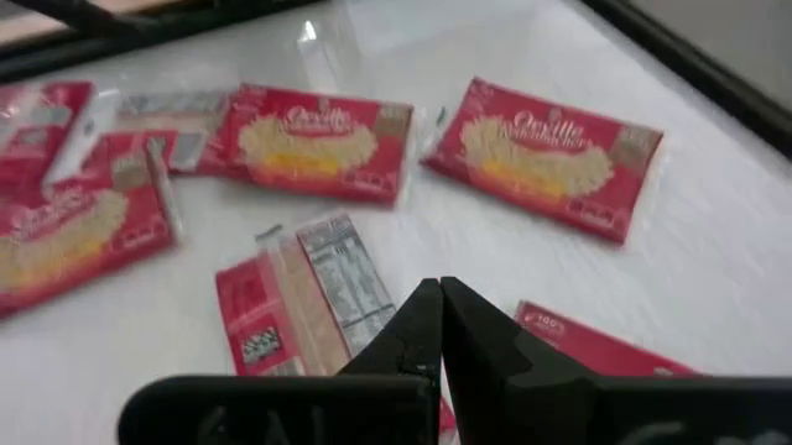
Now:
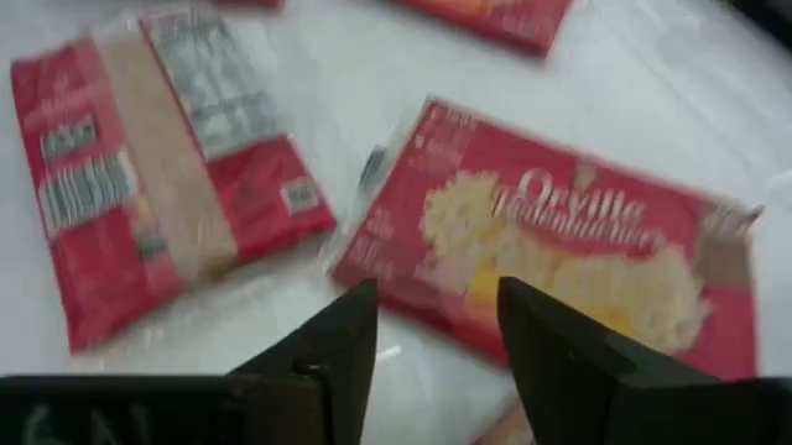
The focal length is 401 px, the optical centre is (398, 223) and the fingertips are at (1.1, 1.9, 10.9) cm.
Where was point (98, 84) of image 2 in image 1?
[273, 295]
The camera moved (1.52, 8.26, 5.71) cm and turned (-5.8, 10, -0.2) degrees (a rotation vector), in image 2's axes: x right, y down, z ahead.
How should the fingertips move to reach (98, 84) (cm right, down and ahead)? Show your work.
Same point in image 1: (273, 295)
Lens distortion: small
Without the rotation = (273, 295) rotated by (5.8, -10, 0.2) degrees = (193, 257)
Parallax in y = 257 - 84 = 173 px
Pixels from centre = 257 - 223 = 34 px
Depth = (focal length * move down - pixels from centre * move ahead) / parallax = (401 * 8.26 - 34 * 5.71) / 173 = (3312.26 - 194.14) / 173 = 3118.12 / 173 = 18.0 cm
Right of the camera = (x - centre x) * depth / focal length = (98 - 398) * 18.0 / 401 = -13.5 cm
Down from the camera = (y - centre y) * depth / focal length = (84 - 223) * 18.0 / 401 = -6.2 cm
Offset = (right, down, depth) - fingertips = (-13.5, -6.2, 18.0) - (1.1, 1.9, 10.9) = (-14.6, -8.1, 7.1) cm
Between the fingers? no
